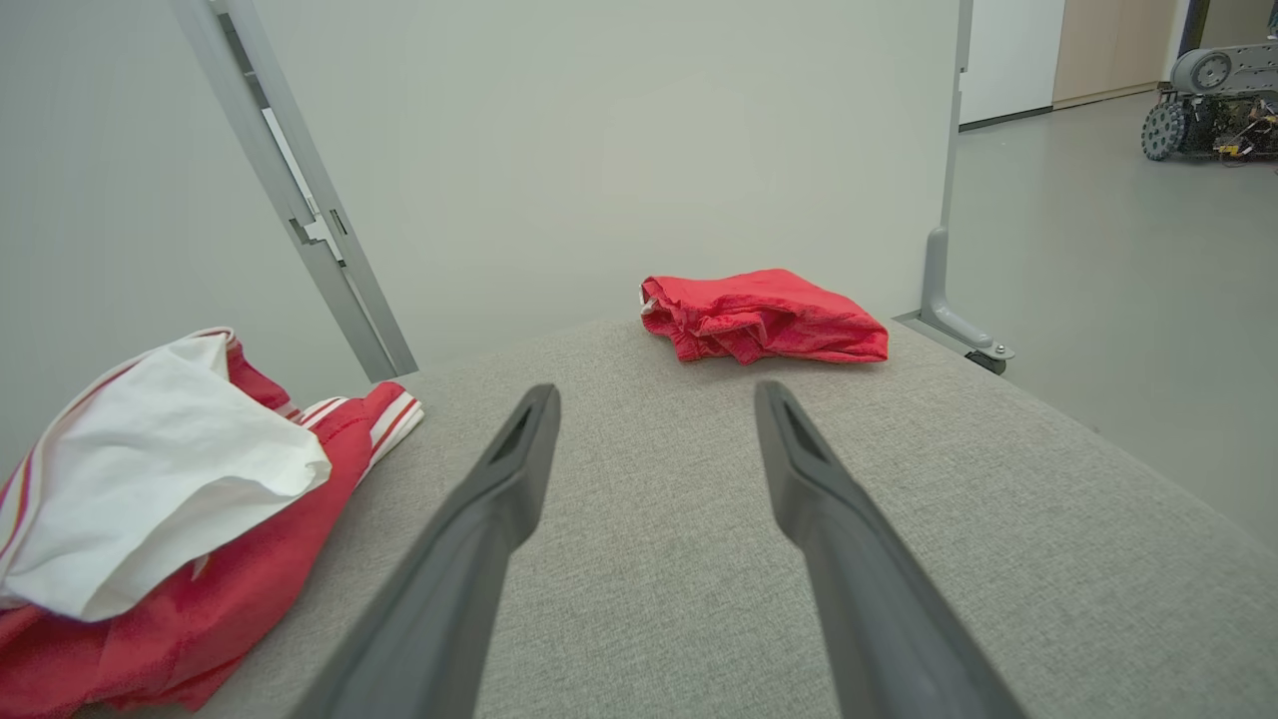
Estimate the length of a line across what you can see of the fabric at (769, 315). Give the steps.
Actual size ≈ 18.7 cm
Endpoints: (642, 317), (869, 315)
Size in pixels = sqrt((869 - 642)^2 + (317 - 315)^2) = 227 px
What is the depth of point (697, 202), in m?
0.782
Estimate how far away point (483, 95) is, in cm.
64.8
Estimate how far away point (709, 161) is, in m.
0.758
